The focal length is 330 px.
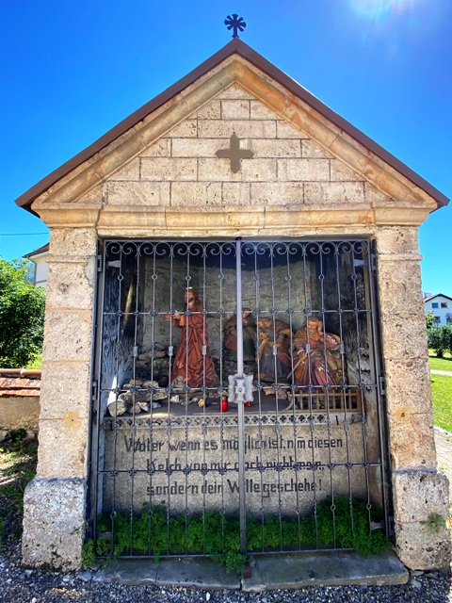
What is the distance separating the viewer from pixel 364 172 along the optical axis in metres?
3.29

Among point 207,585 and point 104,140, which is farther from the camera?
point 104,140

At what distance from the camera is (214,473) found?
3.38 metres

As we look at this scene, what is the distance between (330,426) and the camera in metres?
3.46

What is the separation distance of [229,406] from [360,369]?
5.03ft

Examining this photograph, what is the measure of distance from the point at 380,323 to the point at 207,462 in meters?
2.19

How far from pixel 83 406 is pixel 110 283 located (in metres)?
1.30

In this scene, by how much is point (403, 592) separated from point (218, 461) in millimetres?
1790

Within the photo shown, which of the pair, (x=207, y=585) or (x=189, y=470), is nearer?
(x=207, y=585)

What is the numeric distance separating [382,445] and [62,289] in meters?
3.34

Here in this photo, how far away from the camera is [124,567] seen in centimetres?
282

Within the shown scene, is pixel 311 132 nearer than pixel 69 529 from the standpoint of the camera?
No

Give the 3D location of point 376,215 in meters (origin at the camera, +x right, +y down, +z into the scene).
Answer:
(1.46, -0.84, 3.24)

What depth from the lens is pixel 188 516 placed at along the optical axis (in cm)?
331

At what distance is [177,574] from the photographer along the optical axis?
2758mm

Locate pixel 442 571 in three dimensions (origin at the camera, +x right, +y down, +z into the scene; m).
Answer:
(1.84, 2.29, 2.83)

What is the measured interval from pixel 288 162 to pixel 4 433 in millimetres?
5819

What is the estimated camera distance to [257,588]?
2.63 m

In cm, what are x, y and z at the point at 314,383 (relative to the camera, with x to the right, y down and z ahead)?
(101, 94, 378)

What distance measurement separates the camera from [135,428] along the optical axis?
3.25 m

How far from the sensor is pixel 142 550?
2996 mm
